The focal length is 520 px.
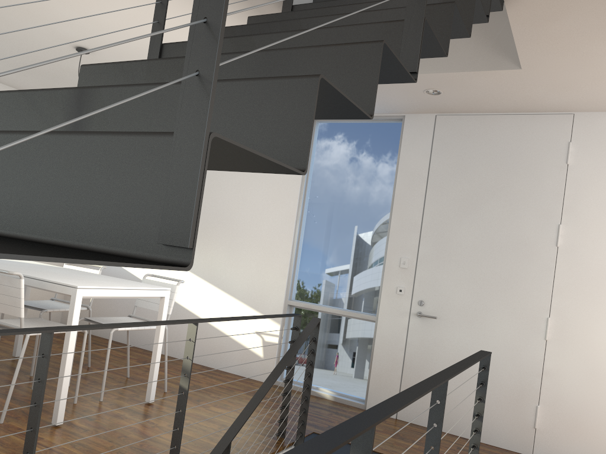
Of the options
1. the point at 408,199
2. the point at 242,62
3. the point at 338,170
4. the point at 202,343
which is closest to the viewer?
the point at 242,62

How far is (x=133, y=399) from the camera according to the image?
3322 mm

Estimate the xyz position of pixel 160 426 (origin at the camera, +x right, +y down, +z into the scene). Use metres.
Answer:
(-0.79, 1.03, 2.90)

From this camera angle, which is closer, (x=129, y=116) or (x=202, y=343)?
(x=129, y=116)

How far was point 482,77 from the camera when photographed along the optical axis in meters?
3.01

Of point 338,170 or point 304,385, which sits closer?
point 304,385

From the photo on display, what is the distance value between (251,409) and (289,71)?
173cm

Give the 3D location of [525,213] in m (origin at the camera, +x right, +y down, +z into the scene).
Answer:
(1.45, -0.18, 3.43)

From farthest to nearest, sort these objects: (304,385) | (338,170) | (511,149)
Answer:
1. (338,170)
2. (511,149)
3. (304,385)

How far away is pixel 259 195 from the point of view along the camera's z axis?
4421 mm

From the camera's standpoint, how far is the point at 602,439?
3.11 m

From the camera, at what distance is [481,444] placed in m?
3.39

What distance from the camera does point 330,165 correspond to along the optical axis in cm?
421

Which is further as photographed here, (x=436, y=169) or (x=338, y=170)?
(x=338, y=170)

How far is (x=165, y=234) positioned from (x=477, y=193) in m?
3.27

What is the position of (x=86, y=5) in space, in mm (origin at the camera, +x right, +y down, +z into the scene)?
(-1141, -1245, 2768)

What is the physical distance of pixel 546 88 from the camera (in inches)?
119

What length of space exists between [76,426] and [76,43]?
2340mm

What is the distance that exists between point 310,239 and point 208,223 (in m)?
1.00

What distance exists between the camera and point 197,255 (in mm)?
4670

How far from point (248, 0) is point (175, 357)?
3.22 metres

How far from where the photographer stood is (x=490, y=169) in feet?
11.7

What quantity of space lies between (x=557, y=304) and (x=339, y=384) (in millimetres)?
1658
